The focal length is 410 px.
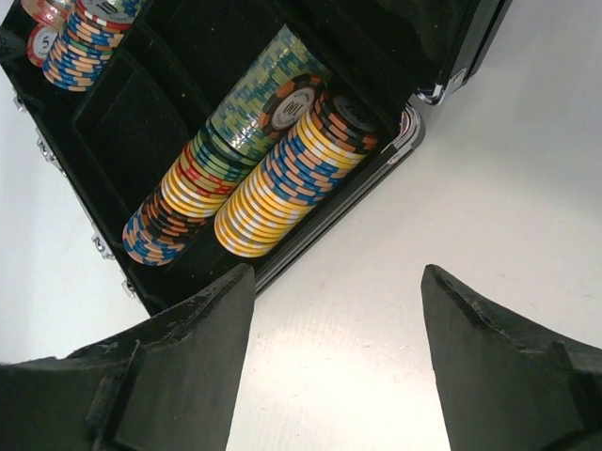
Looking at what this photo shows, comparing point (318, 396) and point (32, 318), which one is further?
point (32, 318)

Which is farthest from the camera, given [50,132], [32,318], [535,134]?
[32,318]

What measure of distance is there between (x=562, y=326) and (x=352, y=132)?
14.4cm

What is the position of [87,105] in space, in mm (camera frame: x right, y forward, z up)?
(-158, 317, 89)

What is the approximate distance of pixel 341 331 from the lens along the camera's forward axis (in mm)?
250

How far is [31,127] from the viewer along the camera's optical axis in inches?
15.49

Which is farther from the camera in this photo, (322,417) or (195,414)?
(322,417)

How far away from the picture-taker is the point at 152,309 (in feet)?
0.919

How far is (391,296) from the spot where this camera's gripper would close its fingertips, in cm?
9.6

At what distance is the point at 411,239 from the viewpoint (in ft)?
0.742

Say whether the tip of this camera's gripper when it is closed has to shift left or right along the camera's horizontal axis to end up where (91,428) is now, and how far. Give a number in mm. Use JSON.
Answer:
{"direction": "left", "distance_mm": 43}

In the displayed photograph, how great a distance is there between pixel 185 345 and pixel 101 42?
0.281m

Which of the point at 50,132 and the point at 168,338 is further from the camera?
the point at 50,132

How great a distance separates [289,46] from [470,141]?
0.107m

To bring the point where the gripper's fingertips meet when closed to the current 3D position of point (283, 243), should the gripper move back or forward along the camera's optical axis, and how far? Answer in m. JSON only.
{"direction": "forward", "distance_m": 0.091}

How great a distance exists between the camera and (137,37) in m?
0.292

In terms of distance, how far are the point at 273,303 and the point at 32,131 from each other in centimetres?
28.9

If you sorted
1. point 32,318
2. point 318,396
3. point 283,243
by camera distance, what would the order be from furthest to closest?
point 32,318, point 318,396, point 283,243

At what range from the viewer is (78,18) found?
0.287m

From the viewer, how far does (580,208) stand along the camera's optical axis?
184 mm

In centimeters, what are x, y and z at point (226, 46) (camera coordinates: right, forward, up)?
(-4.8, 26.8, 11.6)

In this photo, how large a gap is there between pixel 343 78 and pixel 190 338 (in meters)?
0.157

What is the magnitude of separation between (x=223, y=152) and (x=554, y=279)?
0.617 ft

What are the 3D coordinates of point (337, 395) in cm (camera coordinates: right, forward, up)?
(2.3, 25.4, -10.7)

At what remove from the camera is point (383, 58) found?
0.189m

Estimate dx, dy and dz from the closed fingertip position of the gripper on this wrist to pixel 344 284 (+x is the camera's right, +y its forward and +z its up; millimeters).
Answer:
(13, 99, -19)

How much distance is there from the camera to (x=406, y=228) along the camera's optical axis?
0.746 ft
